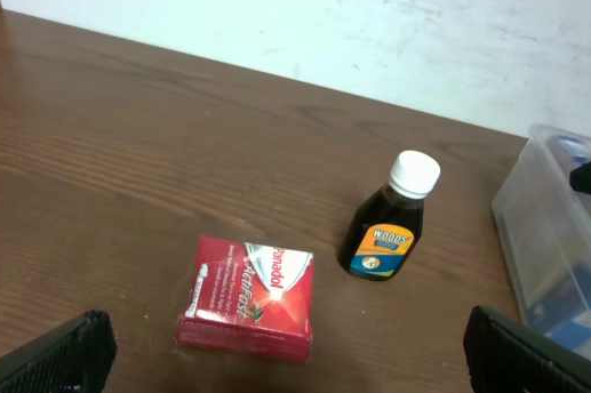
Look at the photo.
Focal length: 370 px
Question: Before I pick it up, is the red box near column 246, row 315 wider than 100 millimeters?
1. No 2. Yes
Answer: 1.

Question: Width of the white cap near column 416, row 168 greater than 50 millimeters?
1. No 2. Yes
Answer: 1.

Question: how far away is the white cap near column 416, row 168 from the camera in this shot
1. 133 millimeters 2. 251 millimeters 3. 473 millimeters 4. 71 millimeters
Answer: 2.

